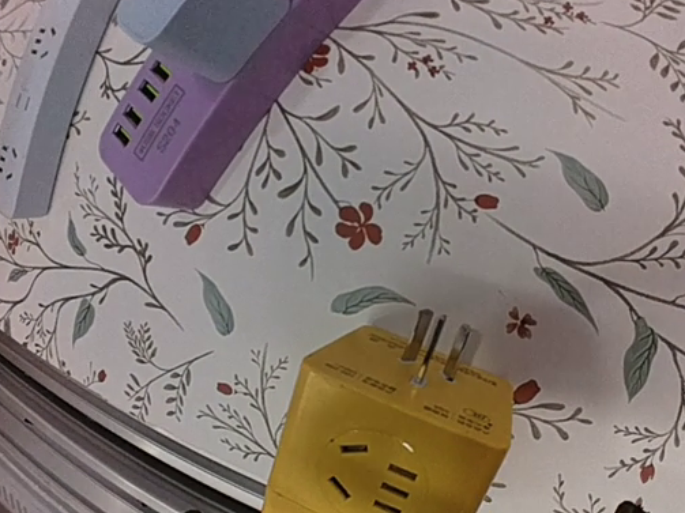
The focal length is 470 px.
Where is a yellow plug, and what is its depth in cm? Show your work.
Location: (394, 442)
Edge pixels: (294, 395), (490, 484)
Span in pixels = √((490 - 294)² + (484 - 395)²) = 215 px
Real span ≈ 5.7 cm
Depth = focal length × real span / span in pixels = 470 × 5.7 / 215 = 12.5 cm
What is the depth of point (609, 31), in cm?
14.1
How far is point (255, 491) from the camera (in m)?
0.204
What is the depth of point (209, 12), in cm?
11.1
